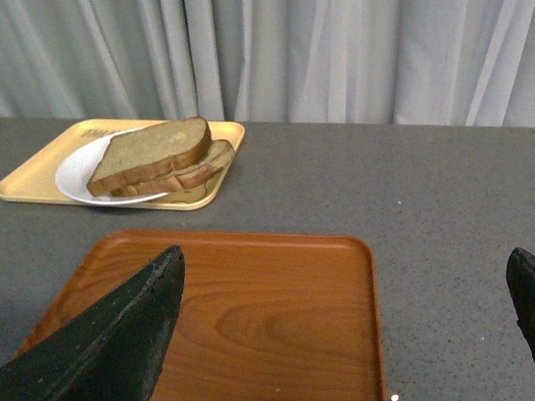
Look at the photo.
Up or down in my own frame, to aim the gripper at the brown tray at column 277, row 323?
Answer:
To aim directly at the brown tray at column 277, row 323, the end effector must shift, in its own frame, down.
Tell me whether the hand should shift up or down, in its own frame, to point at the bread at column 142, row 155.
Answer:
For pointing at the bread at column 142, row 155, the required vertical shift in the end effector's frame is down.
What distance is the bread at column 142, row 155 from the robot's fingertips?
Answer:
The fingertips are 439 mm from the bread at column 142, row 155.
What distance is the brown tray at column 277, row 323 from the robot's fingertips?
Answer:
Estimated at 284 mm.
